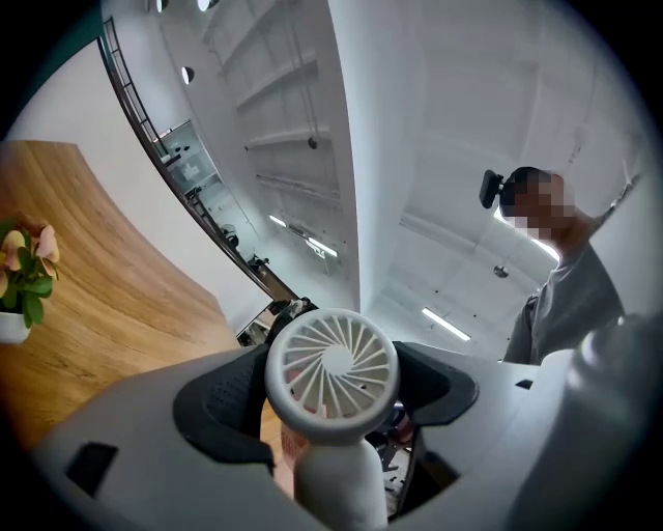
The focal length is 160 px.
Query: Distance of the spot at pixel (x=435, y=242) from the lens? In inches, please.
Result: 100.3 inches
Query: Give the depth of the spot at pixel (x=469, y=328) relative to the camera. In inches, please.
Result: 121.3 inches
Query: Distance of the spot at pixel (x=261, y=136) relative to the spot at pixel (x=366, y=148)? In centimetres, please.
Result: 428.4 centimetres
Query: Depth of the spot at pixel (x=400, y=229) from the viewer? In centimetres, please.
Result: 302.3 centimetres
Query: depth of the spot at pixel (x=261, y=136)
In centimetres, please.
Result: 352.1 centimetres
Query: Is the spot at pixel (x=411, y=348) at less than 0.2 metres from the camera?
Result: yes
